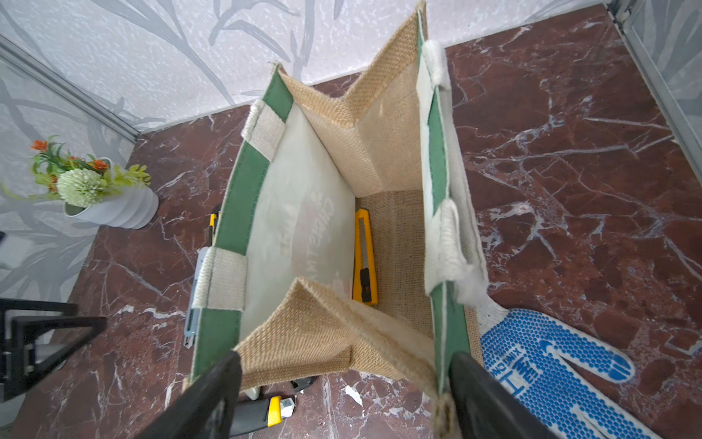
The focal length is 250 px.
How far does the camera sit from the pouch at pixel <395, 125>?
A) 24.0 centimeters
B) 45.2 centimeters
A
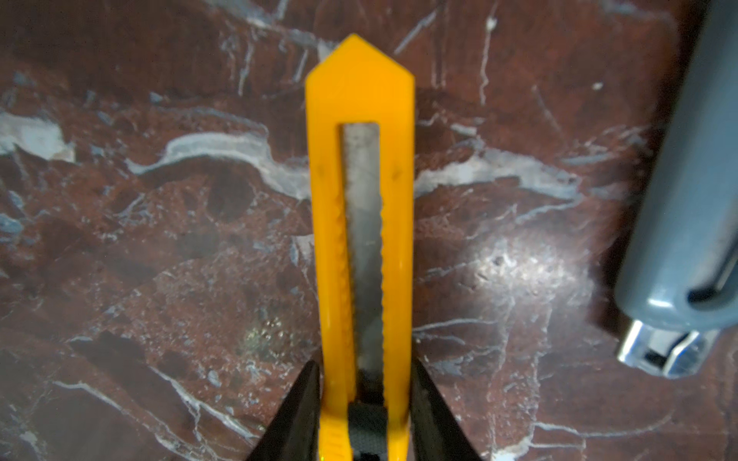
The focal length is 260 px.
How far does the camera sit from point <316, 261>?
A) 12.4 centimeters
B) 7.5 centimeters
B
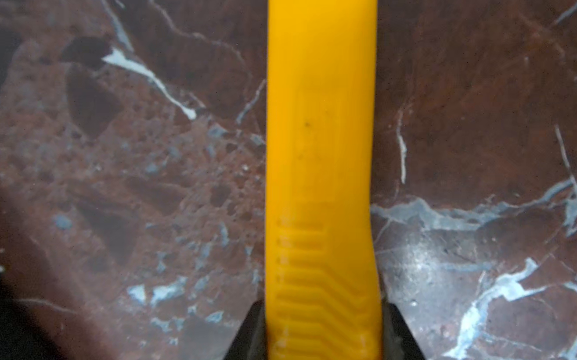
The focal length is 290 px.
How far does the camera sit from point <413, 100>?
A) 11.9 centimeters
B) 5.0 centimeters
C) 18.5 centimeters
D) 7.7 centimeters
D
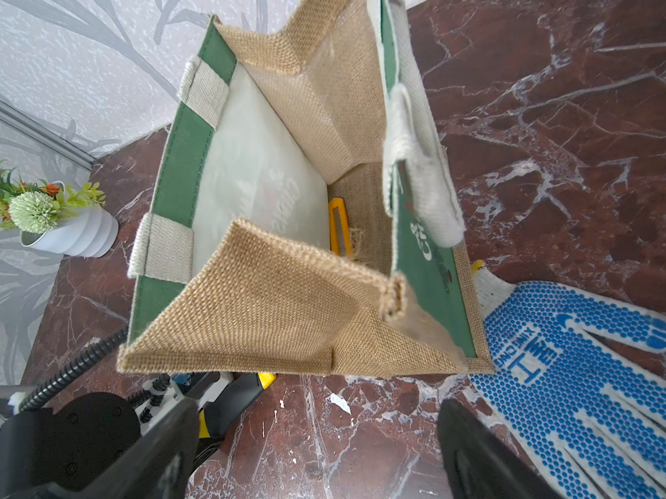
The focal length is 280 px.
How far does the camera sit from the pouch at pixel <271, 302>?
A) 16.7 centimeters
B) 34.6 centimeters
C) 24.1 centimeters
A
